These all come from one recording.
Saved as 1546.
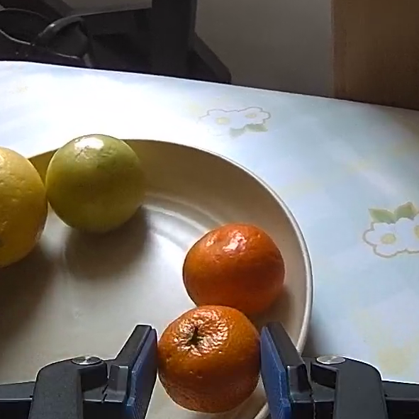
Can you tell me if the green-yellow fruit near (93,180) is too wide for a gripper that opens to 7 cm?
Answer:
Nope.
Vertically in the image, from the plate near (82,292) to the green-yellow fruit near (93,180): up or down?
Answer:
Up.
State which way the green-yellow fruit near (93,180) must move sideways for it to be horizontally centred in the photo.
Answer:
Right.
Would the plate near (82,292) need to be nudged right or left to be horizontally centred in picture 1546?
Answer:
Right.
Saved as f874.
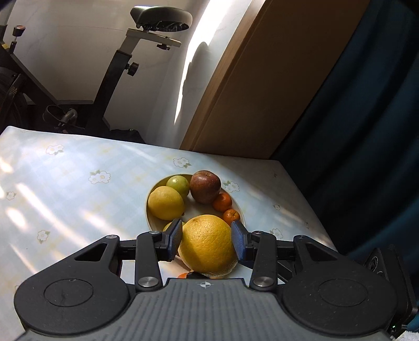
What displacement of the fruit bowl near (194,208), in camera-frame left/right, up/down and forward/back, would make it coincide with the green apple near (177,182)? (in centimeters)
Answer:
2.7 cm left, 5.1 cm up, 2.4 cm back.
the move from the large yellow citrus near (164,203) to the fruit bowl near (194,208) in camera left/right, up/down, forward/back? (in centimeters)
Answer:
4.1 cm right, 1.9 cm down, 7.3 cm forward.
